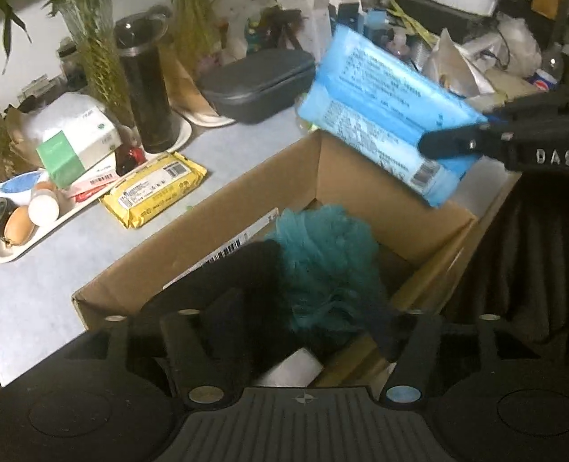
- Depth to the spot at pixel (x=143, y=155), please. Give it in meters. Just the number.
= 0.53
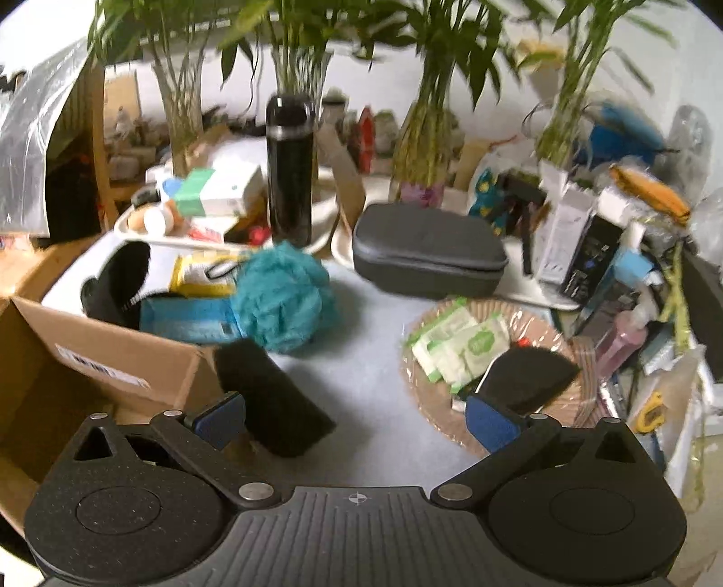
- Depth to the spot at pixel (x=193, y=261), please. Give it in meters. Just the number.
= 0.43
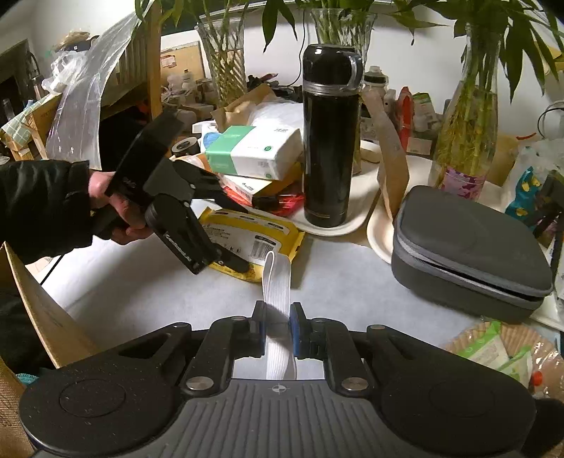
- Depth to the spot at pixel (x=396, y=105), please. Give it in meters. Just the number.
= 0.62
